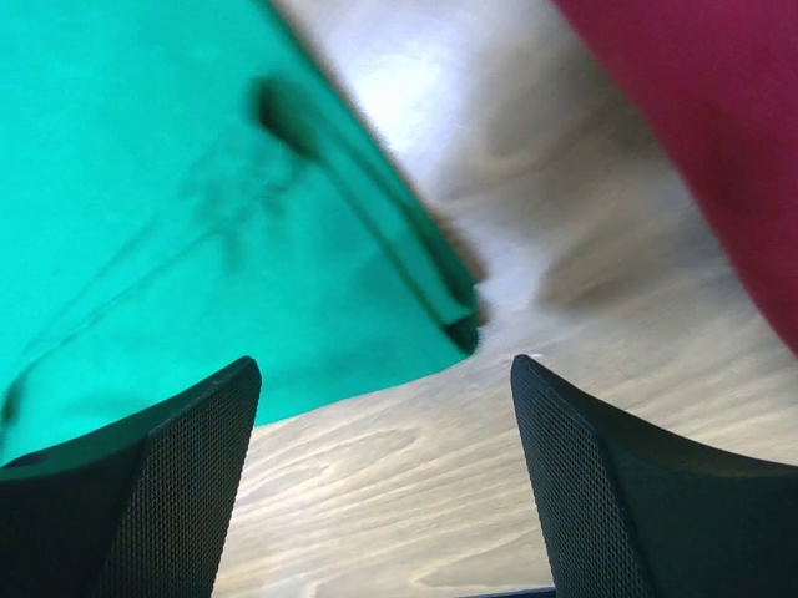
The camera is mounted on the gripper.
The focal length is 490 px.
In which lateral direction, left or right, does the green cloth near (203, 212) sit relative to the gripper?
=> For alignment with the green cloth near (203, 212), the direction of travel is left.
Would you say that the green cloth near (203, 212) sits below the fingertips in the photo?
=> No.
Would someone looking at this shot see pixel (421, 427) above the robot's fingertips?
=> No.
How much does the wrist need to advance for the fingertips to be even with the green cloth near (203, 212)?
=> Along the gripper's pointing direction, the green cloth near (203, 212) lies ahead of the fingertips by 6.9 cm.
